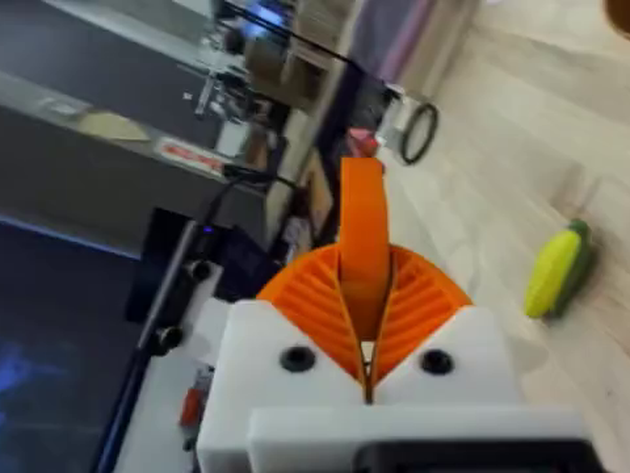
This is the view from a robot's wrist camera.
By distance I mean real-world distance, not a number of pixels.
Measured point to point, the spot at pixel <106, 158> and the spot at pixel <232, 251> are 2345 millimeters apart.
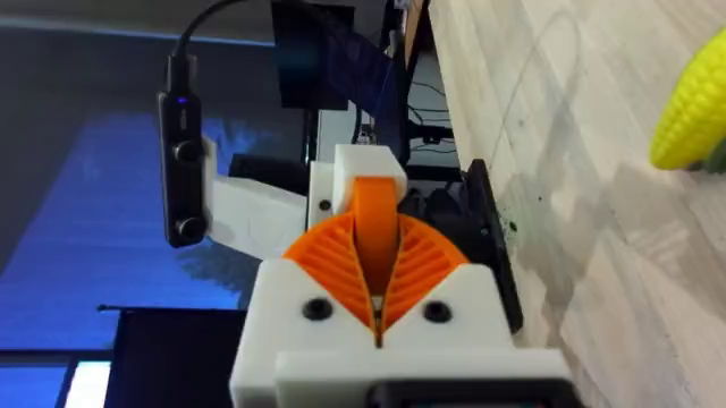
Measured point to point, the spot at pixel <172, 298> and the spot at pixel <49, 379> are 677 millimeters apart.
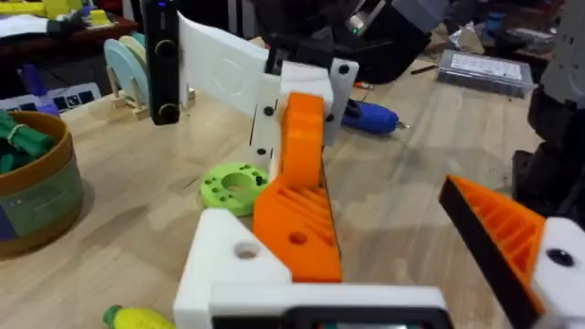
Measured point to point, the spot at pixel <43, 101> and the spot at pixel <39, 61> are 1087 millimeters apart.
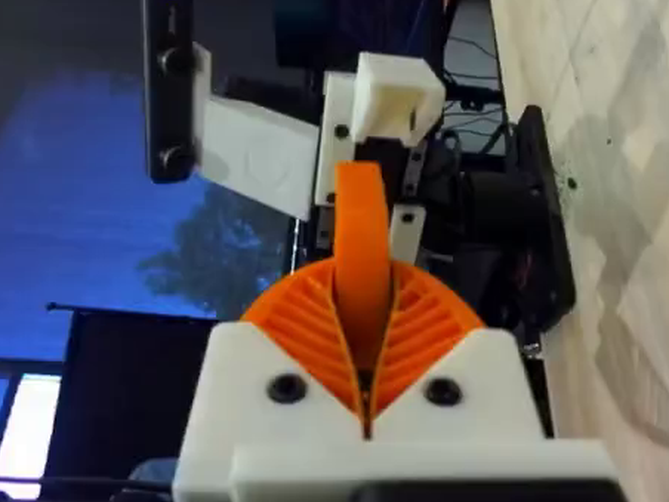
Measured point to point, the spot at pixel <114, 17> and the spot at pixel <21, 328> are 1686 millimeters apart.
